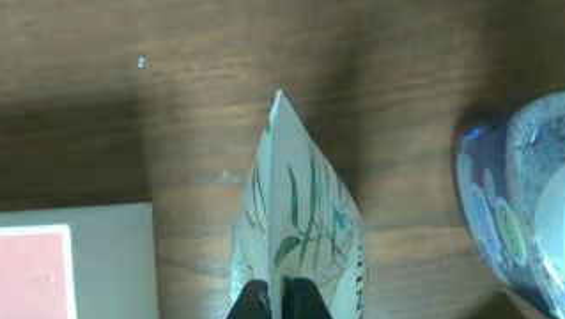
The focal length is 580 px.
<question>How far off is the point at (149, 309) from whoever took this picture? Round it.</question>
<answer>about 28 cm</answer>
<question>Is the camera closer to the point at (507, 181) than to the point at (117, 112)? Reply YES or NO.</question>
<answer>YES</answer>
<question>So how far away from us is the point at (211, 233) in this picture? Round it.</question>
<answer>about 29 cm</answer>
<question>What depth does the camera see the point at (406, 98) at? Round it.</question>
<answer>about 28 cm</answer>
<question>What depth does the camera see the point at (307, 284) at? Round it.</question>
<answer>about 9 cm</answer>
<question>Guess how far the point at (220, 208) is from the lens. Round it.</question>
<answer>about 29 cm</answer>
